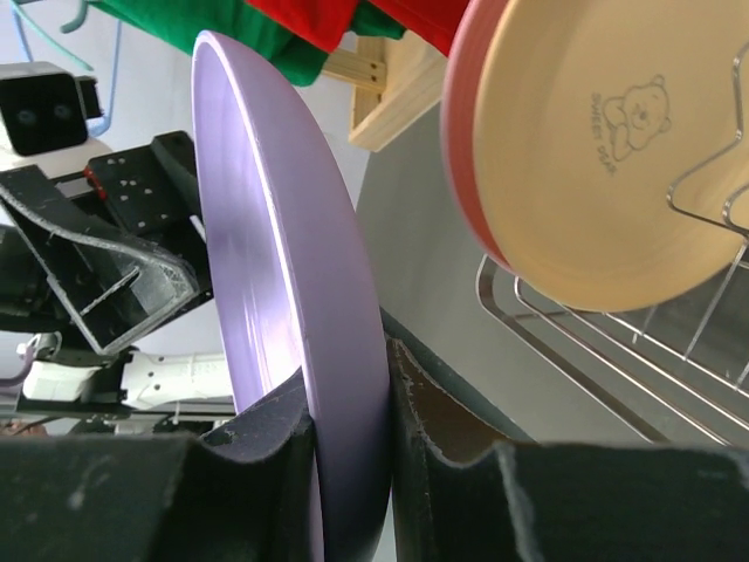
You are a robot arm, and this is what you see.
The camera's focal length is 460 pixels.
Tell me if the bear emblem is further right than the fingers. Reply YES or NO. Answer: YES
Give the horizontal offset in the image from the fingertips to the rack near <680, 351>. Answer: To line the gripper up with the rack near <680, 351>, it needs to move 204 millimeters right.
The orange-tan plate near <606, 98> within 110 millimeters of the fingers' ends? Reply YES or NO. Answer: NO
How far must I push the gripper forward so the fingertips line up with the bear emblem? Answer: The forward offset of the bear emblem from the gripper's fingertips along the gripper's axis is 129 millimeters.
How far does the arm still need to advance before the fingertips are even with the rack near <680, 351>? Answer: Along where the gripper points, the separation between its tips and the rack near <680, 351> is 76 millimeters.
